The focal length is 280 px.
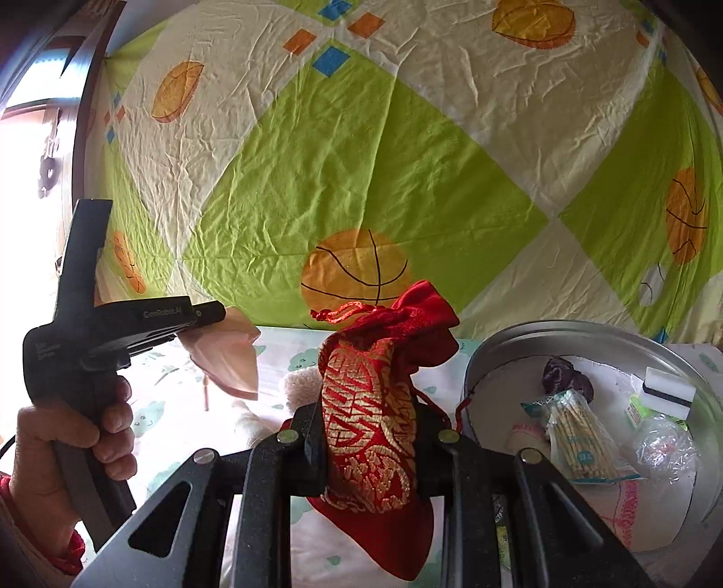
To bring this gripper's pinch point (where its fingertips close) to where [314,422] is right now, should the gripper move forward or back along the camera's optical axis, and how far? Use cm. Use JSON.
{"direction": "back", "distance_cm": 4.2}

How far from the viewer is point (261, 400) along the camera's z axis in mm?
276

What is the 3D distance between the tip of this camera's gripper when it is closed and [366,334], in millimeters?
30

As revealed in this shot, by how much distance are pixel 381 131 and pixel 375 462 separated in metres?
0.311

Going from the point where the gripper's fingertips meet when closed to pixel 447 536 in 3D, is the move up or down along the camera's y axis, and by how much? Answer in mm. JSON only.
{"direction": "down", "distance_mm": 18}

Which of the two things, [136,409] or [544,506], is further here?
[136,409]

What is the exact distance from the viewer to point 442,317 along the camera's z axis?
0.387ft

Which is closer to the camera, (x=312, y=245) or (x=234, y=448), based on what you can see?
(x=234, y=448)

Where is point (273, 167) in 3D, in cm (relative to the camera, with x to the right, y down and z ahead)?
(-11.6, -18.3, 30.6)

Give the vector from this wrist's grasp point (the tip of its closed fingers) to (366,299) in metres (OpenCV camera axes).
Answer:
(0.001, -0.052, 0.239)

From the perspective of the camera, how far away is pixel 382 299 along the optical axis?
1.195 feet

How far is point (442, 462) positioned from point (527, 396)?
20.6cm

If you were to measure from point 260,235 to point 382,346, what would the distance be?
30.7 centimetres

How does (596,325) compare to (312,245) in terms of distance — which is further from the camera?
(312,245)

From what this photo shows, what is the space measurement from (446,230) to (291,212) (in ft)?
0.625

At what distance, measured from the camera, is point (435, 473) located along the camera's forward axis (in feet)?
0.235

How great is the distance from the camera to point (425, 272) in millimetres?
332

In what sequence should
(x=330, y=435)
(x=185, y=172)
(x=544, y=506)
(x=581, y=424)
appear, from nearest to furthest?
(x=544, y=506)
(x=330, y=435)
(x=581, y=424)
(x=185, y=172)

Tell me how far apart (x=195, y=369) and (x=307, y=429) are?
0.336 meters

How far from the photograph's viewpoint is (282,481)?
0.205ft

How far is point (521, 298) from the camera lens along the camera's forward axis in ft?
1.089

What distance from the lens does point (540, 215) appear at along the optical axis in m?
0.268

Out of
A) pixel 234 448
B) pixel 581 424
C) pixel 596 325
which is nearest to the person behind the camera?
pixel 581 424

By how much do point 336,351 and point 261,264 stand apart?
11.94 inches

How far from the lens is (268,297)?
0.395 m

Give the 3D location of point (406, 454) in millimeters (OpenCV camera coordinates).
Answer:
(12, 43, 75)

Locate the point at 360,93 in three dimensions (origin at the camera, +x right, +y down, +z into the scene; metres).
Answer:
(-0.005, -0.251, 0.249)
